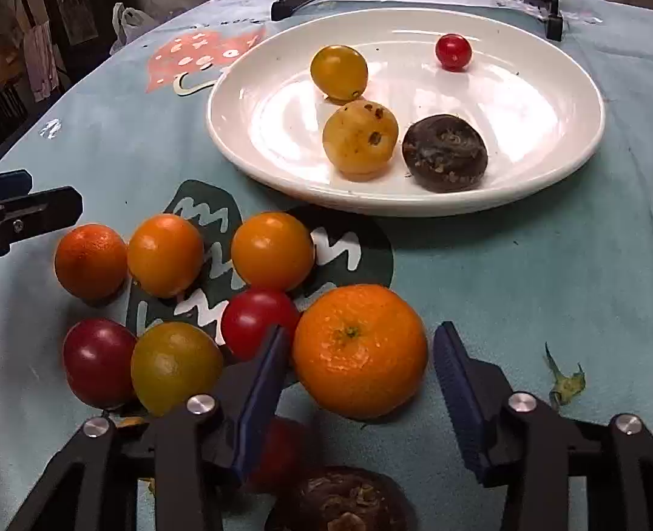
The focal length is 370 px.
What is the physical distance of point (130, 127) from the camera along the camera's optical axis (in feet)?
0.94

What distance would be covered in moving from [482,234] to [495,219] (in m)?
0.01

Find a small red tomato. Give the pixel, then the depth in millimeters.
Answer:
[453,52], 231 millimeters

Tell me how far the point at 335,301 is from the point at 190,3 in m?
1.56

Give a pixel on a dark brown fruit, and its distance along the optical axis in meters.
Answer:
[445,152], 0.160 meters

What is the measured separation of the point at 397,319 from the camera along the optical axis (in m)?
0.11

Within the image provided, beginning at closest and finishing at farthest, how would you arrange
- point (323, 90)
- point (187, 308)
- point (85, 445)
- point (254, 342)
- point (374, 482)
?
point (85, 445)
point (374, 482)
point (254, 342)
point (187, 308)
point (323, 90)

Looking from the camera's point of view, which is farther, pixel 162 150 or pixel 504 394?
pixel 162 150

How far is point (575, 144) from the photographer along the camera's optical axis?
6.00 inches

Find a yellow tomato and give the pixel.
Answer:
(339, 73)

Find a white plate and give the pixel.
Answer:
(562, 145)

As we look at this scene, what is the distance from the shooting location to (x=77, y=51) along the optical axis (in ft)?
4.13

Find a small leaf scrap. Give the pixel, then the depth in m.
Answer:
[565,379], 0.112 m

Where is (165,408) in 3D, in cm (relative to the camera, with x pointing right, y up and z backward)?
(-5.8, -5.1, -11.8)

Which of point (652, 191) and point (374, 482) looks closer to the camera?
point (374, 482)

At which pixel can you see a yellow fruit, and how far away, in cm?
(359,137), 16.7 cm

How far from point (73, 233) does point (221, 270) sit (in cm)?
9.0

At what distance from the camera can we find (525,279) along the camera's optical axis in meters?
0.14

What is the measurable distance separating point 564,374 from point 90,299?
9.11 inches

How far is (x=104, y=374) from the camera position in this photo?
0.409 feet

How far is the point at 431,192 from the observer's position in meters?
0.17

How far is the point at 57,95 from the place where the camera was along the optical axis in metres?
1.41

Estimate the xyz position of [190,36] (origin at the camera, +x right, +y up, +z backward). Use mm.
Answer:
(-181, 285, -388)
